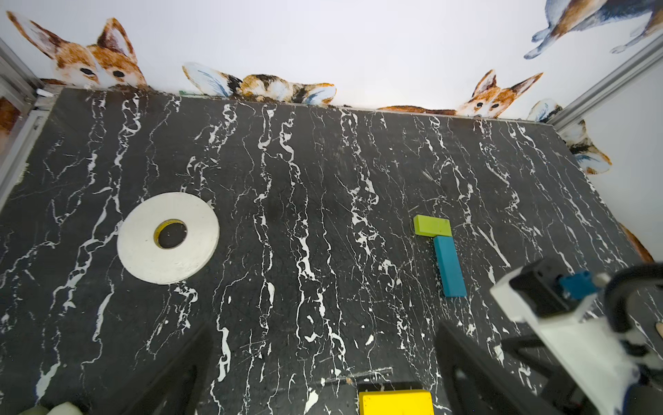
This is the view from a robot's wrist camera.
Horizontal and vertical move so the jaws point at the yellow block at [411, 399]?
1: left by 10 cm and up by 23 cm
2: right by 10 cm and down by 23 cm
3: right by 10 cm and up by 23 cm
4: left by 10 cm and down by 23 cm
2
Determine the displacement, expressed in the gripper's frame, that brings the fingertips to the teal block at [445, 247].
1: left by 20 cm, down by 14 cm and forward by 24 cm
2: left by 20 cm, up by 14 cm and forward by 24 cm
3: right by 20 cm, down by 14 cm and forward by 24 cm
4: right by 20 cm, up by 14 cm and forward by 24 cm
3
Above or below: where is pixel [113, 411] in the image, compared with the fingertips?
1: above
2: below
2
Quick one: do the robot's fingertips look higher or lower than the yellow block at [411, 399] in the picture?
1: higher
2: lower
1
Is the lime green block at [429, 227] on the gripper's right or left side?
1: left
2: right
2
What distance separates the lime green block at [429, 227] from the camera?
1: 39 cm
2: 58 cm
1
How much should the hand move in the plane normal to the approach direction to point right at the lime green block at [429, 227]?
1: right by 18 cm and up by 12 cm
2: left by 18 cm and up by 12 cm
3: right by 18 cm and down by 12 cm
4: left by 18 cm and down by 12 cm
3
